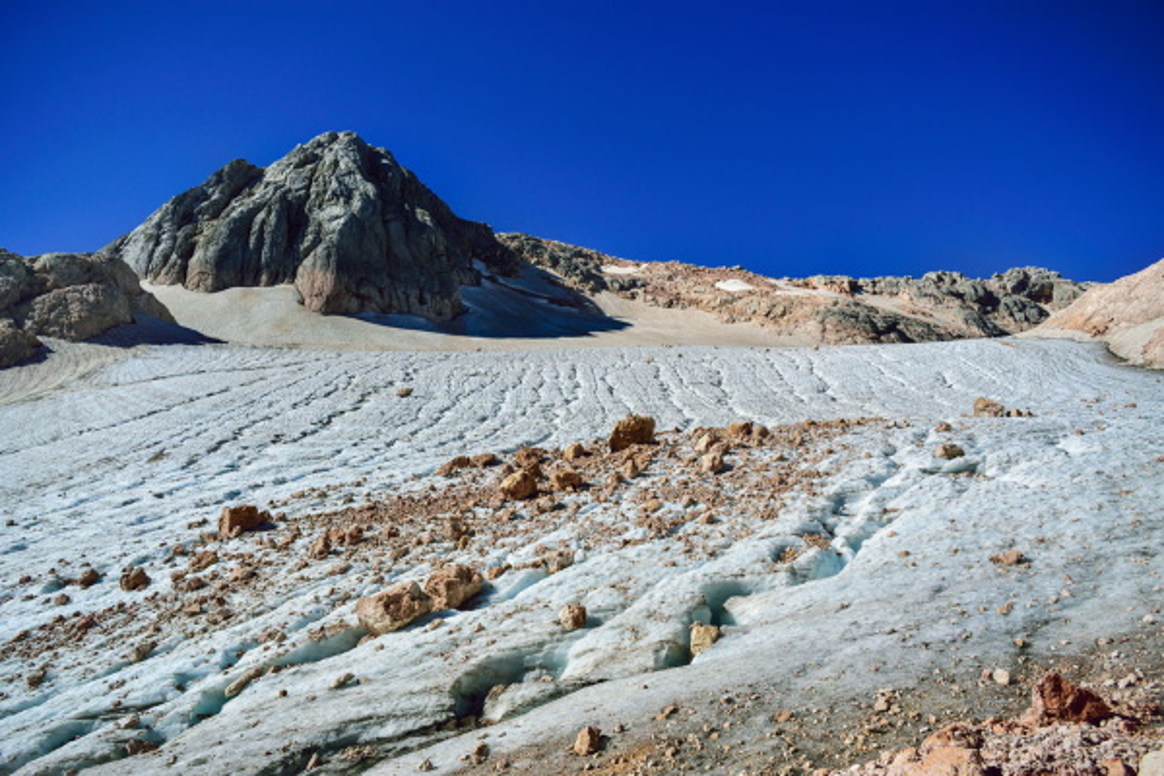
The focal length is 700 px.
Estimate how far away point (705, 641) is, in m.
5.160
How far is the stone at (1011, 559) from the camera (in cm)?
555.5
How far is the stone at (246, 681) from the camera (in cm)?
542.8
